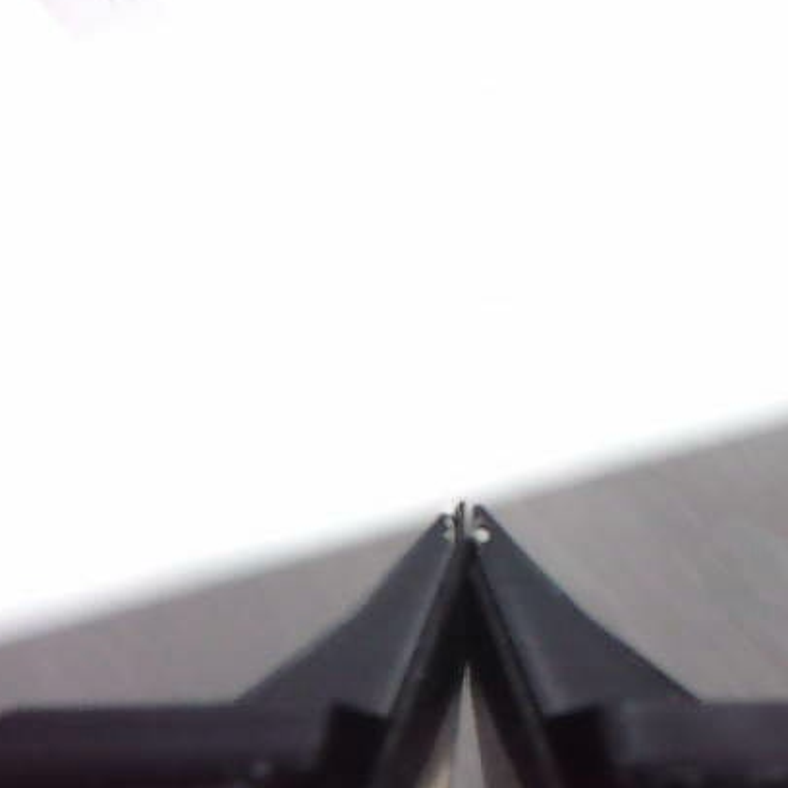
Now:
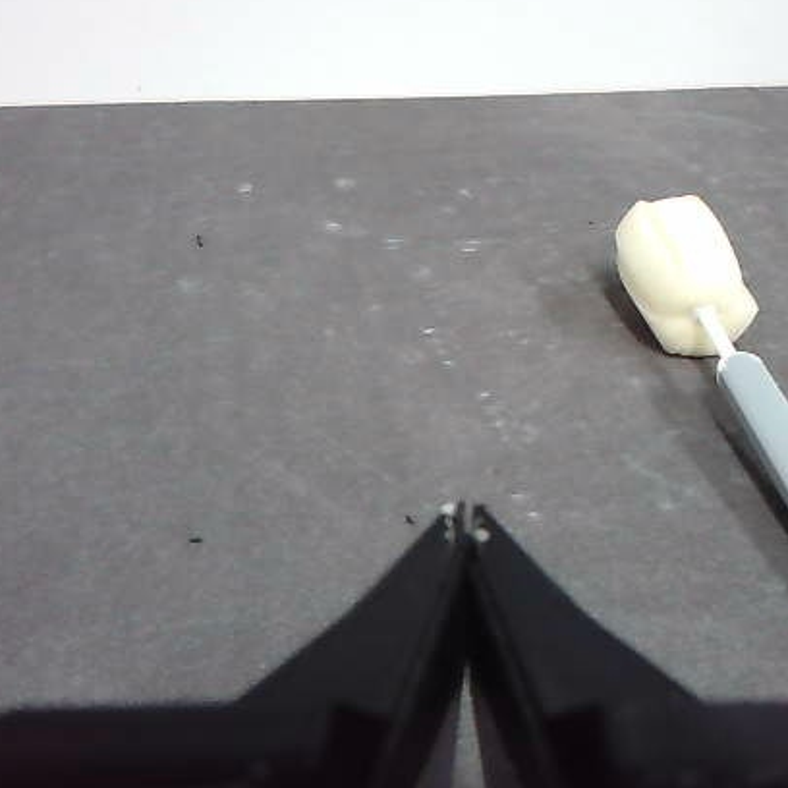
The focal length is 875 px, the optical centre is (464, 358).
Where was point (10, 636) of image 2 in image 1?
out of view
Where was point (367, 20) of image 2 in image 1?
[290, 486]
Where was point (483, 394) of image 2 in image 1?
out of view
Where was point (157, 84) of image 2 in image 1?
[109, 580]
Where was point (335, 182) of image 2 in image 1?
hidden
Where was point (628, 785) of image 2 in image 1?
on the gripper
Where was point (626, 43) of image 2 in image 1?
[514, 449]
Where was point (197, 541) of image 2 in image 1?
out of view
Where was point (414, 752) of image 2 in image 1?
on the gripper
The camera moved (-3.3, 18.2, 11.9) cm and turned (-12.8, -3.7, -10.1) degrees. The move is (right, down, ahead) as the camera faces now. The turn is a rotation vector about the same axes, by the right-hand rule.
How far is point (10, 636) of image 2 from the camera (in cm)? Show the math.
Match in image 1: out of view, so can't triangulate
Estimated depth: about 26.0 cm
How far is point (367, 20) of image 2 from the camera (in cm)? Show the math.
Match in image 1: (290, 486)
Lens distortion: small
With the camera's turn undone = (290, 486) rotated by (12.8, 3.7, 10.1) degrees = (346, 263)
Disparity in y = 263 - 20 = 243 px
Pixels from centre = 263 - 358 = -95 px
Depth = (focal length * move down - pixels from centre * move ahead) / disparity = (875 * 18.2 - (-95) * 11.9) / 243 = (15925 - (-1130.5)) / 243 = 17055.5 / 243 = 70.2 cm
